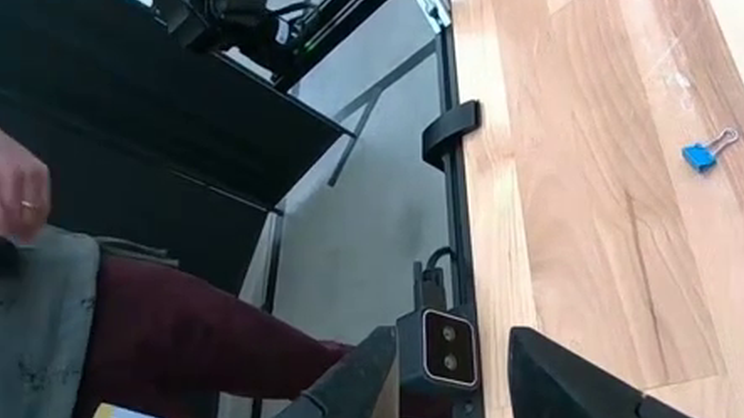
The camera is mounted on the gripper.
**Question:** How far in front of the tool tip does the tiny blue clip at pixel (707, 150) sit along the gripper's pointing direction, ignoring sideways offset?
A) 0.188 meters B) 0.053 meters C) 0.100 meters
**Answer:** A)

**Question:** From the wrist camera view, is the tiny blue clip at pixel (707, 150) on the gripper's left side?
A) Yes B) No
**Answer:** B)

